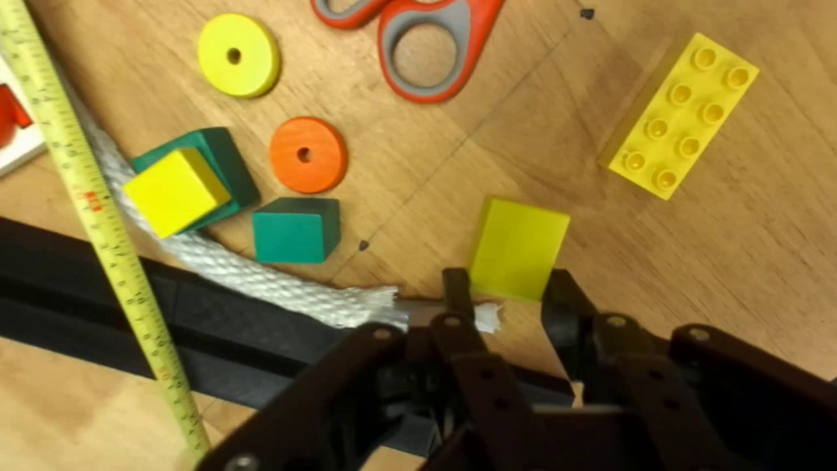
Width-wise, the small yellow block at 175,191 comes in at 1.4 in.
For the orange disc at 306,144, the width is 1.5 in.
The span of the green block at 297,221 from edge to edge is 1.6 in.
